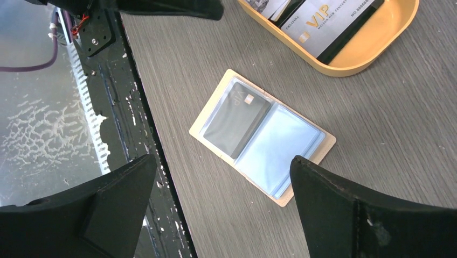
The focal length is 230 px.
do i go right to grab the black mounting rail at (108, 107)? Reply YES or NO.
NO
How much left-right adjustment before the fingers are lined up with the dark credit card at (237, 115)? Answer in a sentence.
The lateral offset of the dark credit card at (237, 115) from the gripper fingertips is 0.7 in right.
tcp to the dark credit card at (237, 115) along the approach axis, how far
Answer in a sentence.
The along-axis distance from the fingertips to the dark credit card at (237, 115) works out to 4.8 in.
